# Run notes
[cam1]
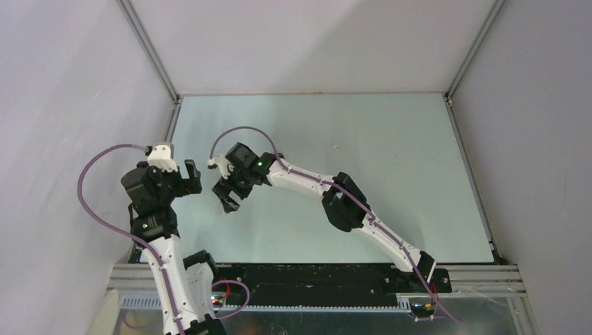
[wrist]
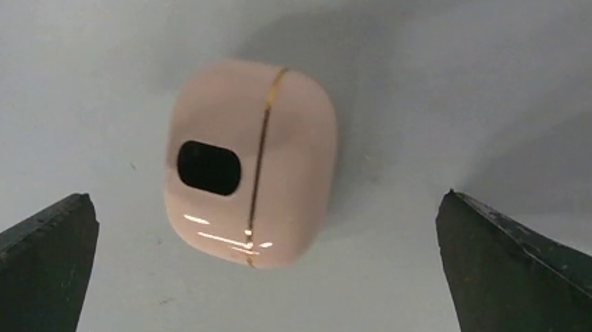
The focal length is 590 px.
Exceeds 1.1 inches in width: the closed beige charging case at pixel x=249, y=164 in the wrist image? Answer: Yes.
